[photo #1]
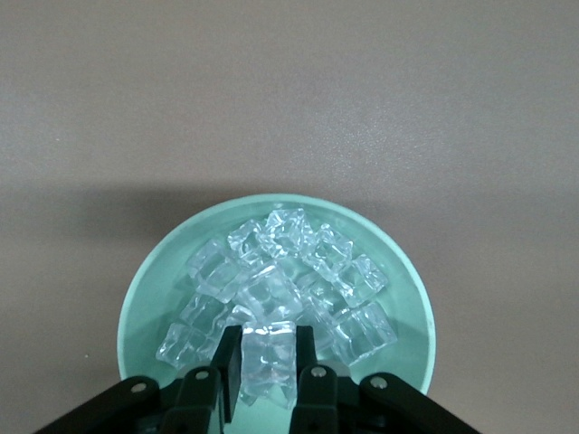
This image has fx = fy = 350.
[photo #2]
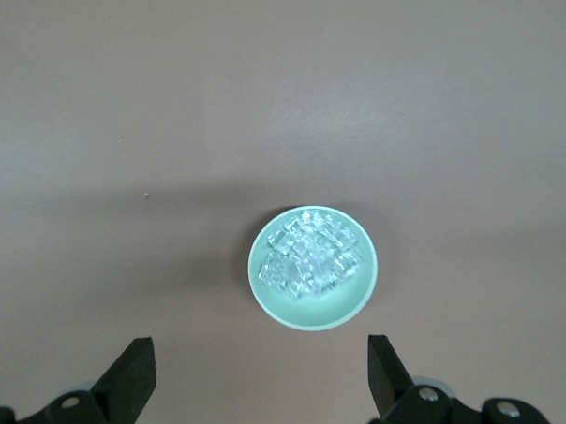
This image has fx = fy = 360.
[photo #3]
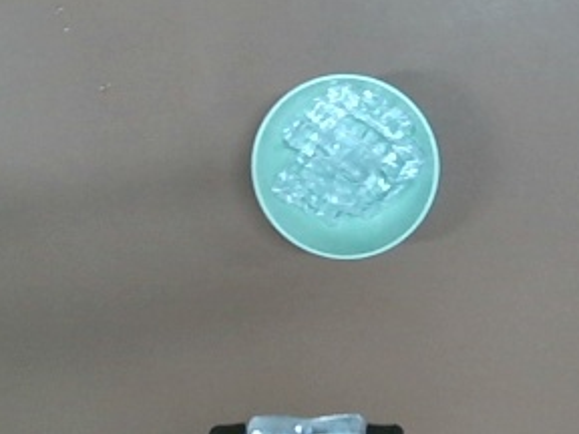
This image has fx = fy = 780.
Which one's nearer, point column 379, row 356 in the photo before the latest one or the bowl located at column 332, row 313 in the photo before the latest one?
point column 379, row 356 in the photo before the latest one
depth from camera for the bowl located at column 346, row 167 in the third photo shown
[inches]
It's roughly 22.8 inches from the lens.
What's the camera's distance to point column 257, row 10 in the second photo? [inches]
That's 15.2 inches.
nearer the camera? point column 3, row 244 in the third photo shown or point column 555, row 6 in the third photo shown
It looks like point column 555, row 6 in the third photo shown is nearer.
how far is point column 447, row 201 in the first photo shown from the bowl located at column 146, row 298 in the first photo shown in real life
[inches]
Around 6.4 inches.
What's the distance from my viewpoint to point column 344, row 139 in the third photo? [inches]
Roughly 22.6 inches from the viewpoint.
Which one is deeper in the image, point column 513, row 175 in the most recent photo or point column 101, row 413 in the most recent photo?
Farther: point column 101, row 413 in the most recent photo
